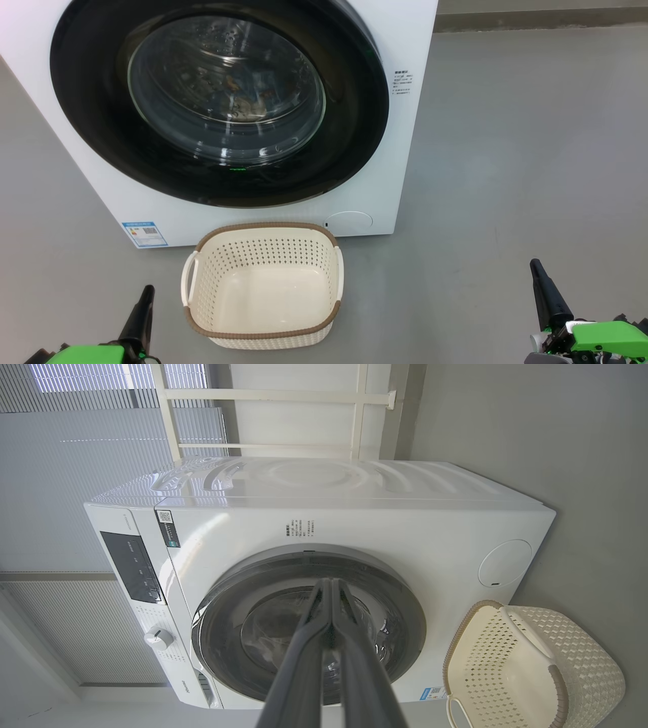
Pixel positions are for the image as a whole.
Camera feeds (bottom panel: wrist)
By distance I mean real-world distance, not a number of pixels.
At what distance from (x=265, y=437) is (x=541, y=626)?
1.028 metres

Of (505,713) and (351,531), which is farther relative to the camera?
(505,713)

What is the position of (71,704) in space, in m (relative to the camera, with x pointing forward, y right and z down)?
(1.621, -1.770, 1.127)

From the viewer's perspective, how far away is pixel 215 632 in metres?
0.463

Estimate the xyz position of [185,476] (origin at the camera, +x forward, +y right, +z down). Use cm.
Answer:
(50.5, -28.4, -14.0)

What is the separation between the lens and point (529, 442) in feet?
1.561

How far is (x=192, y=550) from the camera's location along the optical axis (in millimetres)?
408

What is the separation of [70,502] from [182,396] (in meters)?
0.837

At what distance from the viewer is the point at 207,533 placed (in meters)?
0.393

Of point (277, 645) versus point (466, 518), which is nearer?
point (466, 518)

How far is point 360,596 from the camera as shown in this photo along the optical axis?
17.00 inches

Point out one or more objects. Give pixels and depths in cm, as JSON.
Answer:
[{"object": "control panel", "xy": [133, 566], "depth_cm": 42.9}]

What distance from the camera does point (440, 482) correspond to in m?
0.504

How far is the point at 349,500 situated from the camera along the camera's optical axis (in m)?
0.414

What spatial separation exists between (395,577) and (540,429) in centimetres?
40.3

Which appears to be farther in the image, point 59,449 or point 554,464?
point 59,449

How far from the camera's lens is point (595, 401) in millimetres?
349

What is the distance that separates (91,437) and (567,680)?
1593mm
